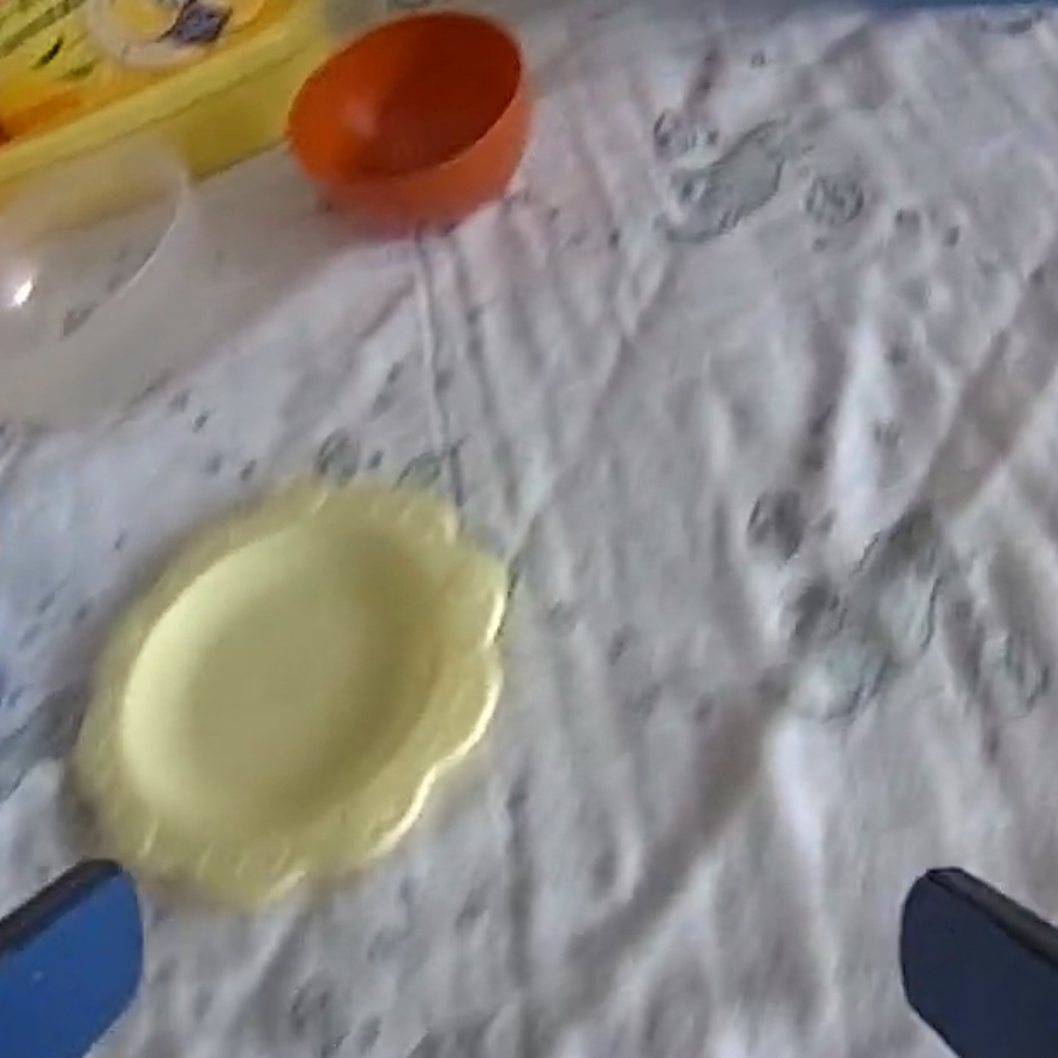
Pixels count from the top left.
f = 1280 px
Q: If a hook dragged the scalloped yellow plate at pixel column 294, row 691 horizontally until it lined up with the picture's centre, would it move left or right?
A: right
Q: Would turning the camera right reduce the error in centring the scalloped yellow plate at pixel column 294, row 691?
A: no
